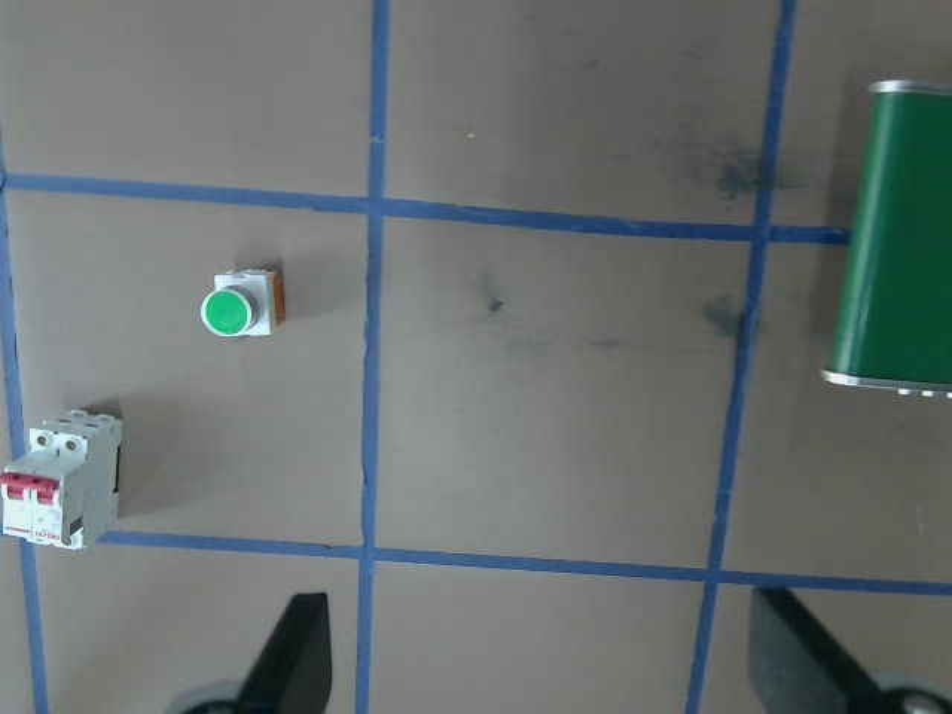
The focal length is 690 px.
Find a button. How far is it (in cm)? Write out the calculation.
Position in the image: (240, 308)
Endpoints: (201, 312), (252, 312)
Size in the image = 252 - 201 = 51 px
Physical size ~ 2.8 cm
Depth = focal length * physical size / size in the image = 690 * 2.8 / 51 = 37.9 cm
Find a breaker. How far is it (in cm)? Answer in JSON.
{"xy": [60, 479], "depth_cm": 40.2}
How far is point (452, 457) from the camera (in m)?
0.466
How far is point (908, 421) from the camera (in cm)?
46.0
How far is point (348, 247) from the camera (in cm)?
43.7
